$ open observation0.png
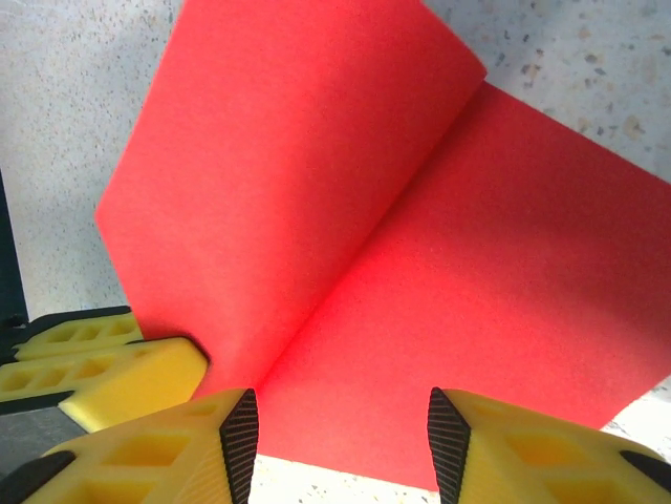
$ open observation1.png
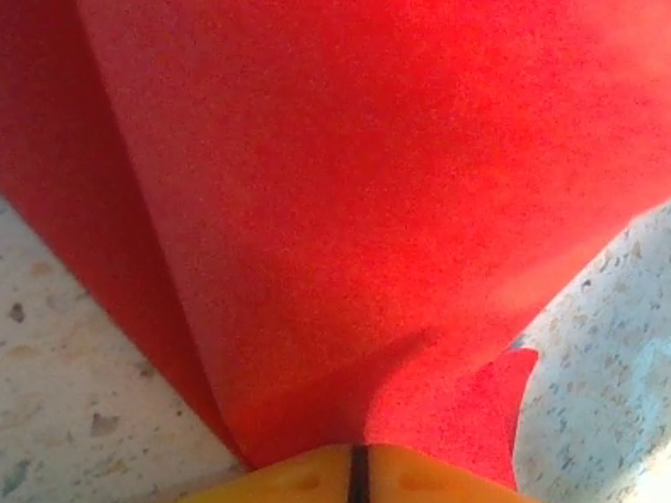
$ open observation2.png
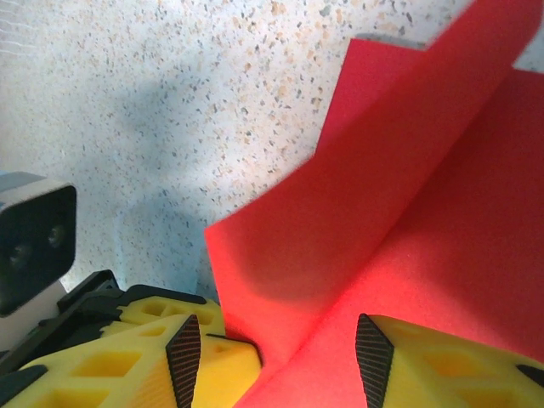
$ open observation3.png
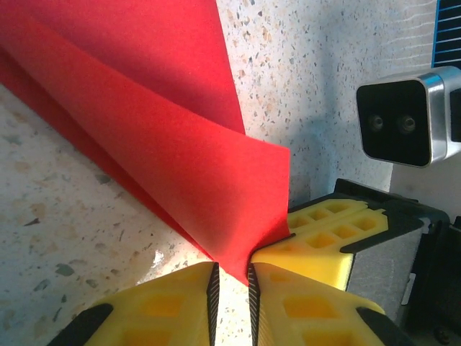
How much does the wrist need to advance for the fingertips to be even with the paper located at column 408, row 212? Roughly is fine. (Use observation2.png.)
3cm
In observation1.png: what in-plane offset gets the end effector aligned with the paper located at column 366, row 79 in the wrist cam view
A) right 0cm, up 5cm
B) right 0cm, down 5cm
A)
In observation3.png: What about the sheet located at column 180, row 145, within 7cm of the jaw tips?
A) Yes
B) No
A)
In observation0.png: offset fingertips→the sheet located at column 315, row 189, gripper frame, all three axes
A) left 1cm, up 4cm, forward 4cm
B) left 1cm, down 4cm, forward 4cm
A)
